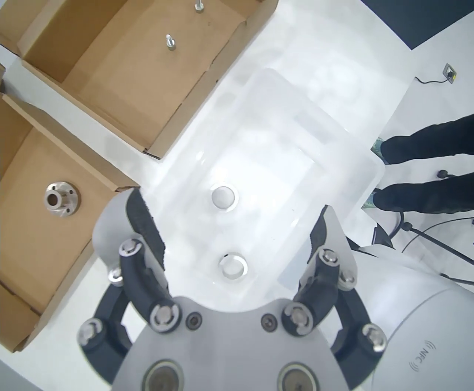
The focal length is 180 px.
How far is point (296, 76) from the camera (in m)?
0.288
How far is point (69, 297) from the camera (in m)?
0.286
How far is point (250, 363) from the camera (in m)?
0.048
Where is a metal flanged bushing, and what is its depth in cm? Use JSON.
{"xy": [61, 196], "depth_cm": 25.2}
